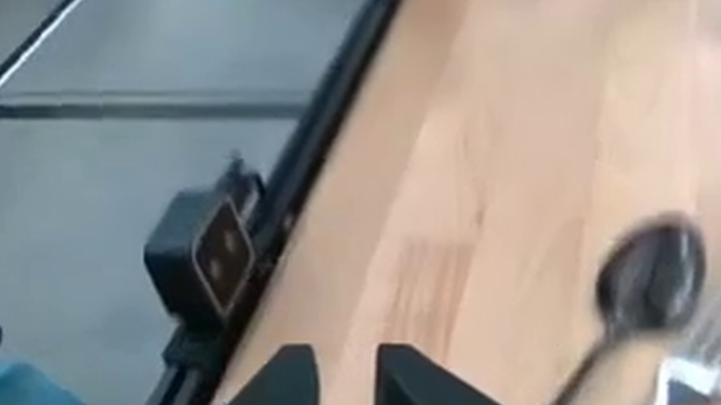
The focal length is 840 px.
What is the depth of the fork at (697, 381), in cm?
28.8
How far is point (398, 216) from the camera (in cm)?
42.0
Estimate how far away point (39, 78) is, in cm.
231.6
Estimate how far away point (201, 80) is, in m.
2.092
